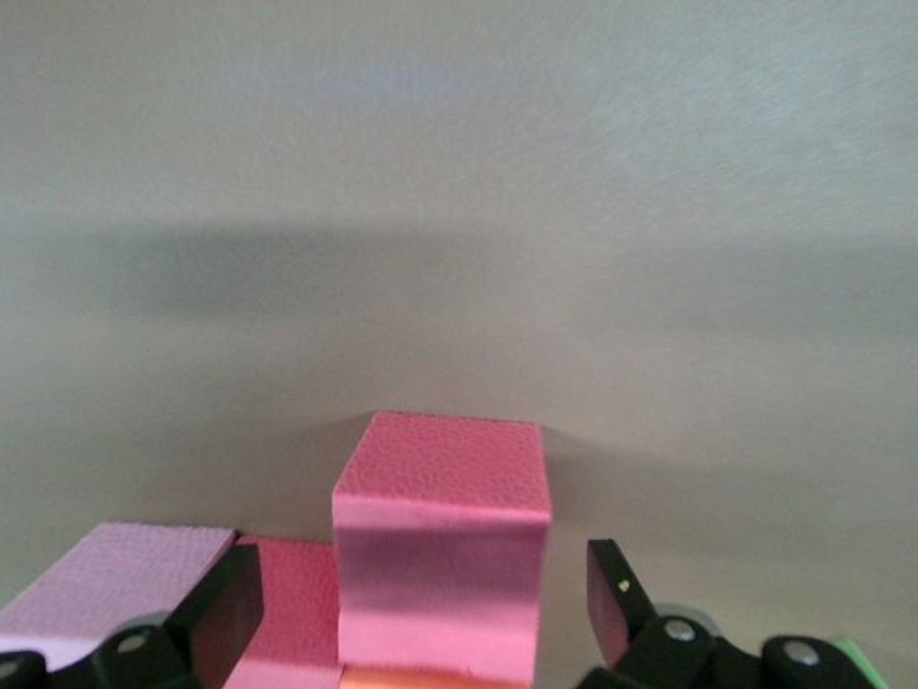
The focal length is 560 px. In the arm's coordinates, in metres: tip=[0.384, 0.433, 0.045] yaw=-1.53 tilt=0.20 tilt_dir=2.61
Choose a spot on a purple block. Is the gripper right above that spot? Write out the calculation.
Purple block: pixel (125, 573)
Where the gripper would land: (425, 548)
Gap right in the picture ≈ -0.114 m
Gap up in the picture ≈ -0.029 m
Picture right, in the arm's axes = (cos(yaw), sin(yaw)) = (cos(-1.53), sin(-1.53)) = (0.041, -0.999)
Picture up, in the arm's axes = (-sin(yaw), cos(yaw)) = (0.999, 0.041)
Move = gap right × picture right + gap up × picture up = -0.114 × (0.041, -0.999) + (-0.029) × (0.999, 0.041) = (-0.034, 0.113) m
New position = tip + move = (0.384, 0.433) + (-0.034, 0.113) = (0.350, 0.546) m
Length of the move = √((-0.034)² + 0.113²) = 0.118 m
Lined up (within 0.02 m)? 0.118 ≥ 0.02, so no
